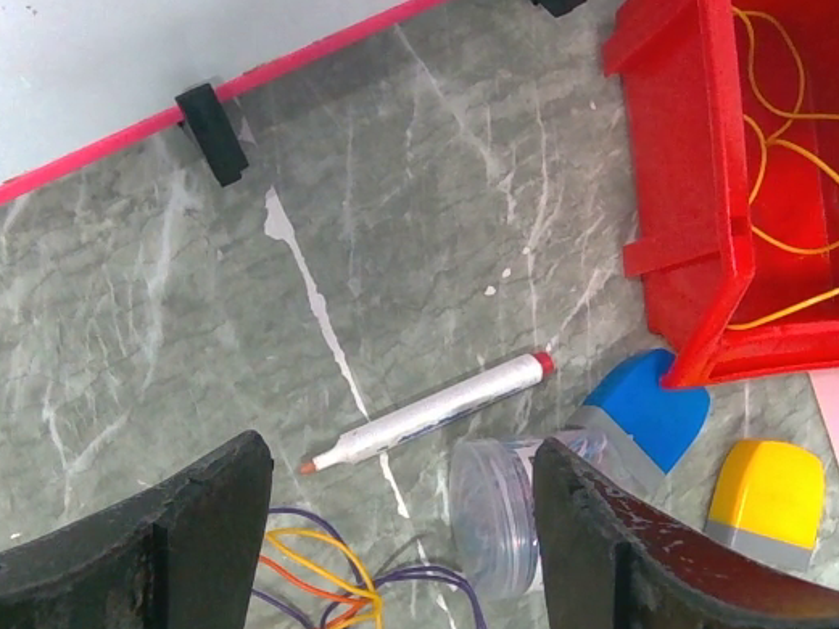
Which vertical direction in the frame gets the yellow block at x=768, y=489 over to the marker at x=522, y=372?
Answer: up
I'm curious, is the yellow block at x=768, y=489 narrower than 25 millimetres? Write 1 for yes and 0 for no.
Answer: 0
Horizontally in the photo, is the path from the marker at x=522, y=372 to the yellow block at x=768, y=489 to the right or to the left?
Answer: right
